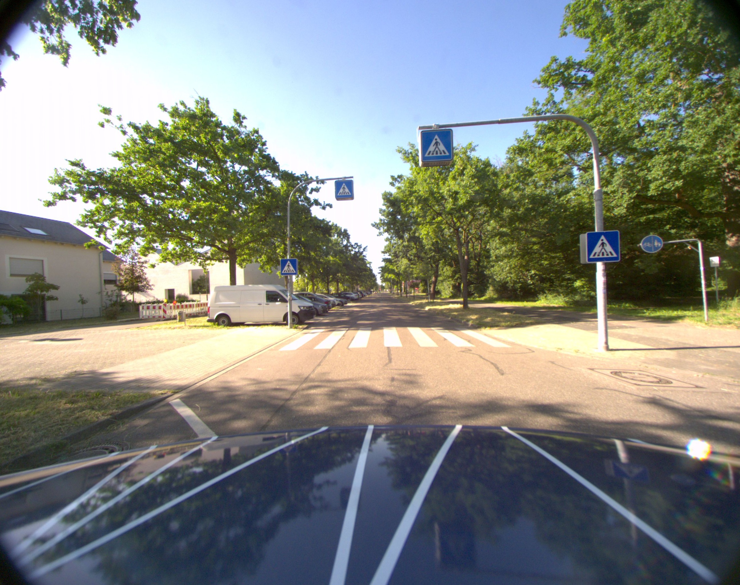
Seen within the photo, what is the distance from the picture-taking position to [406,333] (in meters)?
10.2

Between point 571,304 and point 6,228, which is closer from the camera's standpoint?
point 571,304

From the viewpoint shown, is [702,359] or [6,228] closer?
[702,359]

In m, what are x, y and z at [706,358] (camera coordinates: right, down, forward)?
(7.48, 1.41, 5.80)

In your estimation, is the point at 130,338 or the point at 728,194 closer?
the point at 130,338

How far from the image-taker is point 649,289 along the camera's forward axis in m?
15.1

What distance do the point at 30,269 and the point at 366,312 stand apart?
2771 centimetres

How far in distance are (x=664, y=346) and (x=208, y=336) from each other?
1485 centimetres

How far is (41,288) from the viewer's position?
1972 cm

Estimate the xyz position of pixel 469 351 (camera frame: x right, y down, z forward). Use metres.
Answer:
(2.68, 1.54, 7.14)

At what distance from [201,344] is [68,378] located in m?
3.53

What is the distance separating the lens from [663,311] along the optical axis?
12908 millimetres

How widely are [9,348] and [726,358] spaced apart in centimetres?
2115

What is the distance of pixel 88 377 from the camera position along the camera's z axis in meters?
5.75

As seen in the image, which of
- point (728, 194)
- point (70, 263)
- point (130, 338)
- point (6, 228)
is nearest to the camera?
point (130, 338)

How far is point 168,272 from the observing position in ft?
150

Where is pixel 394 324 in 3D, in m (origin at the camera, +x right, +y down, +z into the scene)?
(1.16, 1.44, 12.98)

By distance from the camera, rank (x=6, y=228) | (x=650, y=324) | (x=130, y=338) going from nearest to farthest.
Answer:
(x=650, y=324) < (x=130, y=338) < (x=6, y=228)

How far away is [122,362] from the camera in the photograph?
22.8 feet

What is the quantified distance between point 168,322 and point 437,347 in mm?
18333

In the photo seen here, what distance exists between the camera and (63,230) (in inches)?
992

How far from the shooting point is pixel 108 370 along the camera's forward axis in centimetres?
622

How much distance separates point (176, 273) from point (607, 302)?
57.1 m
